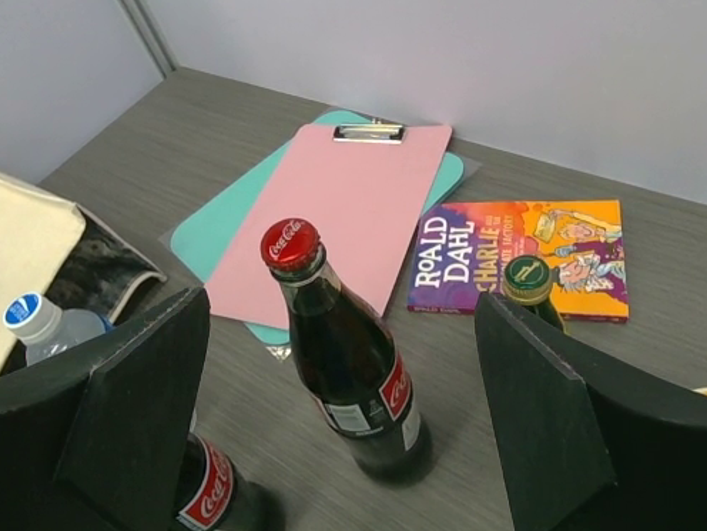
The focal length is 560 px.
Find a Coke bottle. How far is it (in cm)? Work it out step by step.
Pixel: (354, 376)
Edge pixels: (298, 373), (388, 331)
Span in the image = √((388 − 298)² + (373 − 331)²) = 99 px
Actual span ≈ 5.7 cm
Distance = focal length × actual span ÷ span in the image = 560 × 5.7 ÷ 99 = 32.2 cm
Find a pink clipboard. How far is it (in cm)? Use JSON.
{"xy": [359, 193], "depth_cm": 65.2}
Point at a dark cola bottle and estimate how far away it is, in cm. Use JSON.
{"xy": [224, 511], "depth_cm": 35.9}
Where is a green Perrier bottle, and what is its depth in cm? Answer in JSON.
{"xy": [528, 276], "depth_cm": 32.0}
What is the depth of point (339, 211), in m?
0.64
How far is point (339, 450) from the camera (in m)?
0.47
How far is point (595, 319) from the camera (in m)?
0.49
